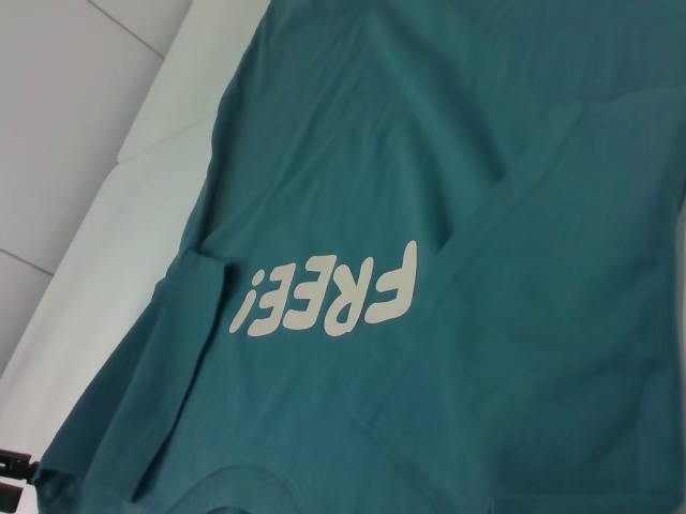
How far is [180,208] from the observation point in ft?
2.236

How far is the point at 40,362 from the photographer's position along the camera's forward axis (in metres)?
0.774

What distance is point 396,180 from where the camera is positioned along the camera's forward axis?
1.342ft

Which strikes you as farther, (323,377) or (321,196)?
(321,196)

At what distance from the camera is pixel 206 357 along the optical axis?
479 millimetres

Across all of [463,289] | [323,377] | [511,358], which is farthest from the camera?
[323,377]

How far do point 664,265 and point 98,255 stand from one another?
2.317 ft

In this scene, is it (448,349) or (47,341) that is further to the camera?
(47,341)

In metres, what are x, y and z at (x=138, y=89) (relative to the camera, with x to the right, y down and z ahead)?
(-0.333, -0.271, 1.038)

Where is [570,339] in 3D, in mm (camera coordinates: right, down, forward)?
(89, 32, 263)

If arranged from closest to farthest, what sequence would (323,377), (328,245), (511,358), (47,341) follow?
(511,358), (323,377), (328,245), (47,341)

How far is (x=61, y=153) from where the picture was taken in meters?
0.958

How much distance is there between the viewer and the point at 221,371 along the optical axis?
0.453m

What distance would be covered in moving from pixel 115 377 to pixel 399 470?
1.041ft

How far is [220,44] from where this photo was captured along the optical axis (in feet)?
2.814

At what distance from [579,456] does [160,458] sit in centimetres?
31.6

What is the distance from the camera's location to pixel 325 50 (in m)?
0.587

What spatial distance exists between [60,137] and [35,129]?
0.114 feet

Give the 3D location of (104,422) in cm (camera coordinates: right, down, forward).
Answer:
(-19.3, 12.8, 51.7)

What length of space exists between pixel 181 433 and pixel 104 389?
0.116m

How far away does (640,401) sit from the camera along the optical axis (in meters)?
0.234

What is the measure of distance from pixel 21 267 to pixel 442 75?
0.732 meters
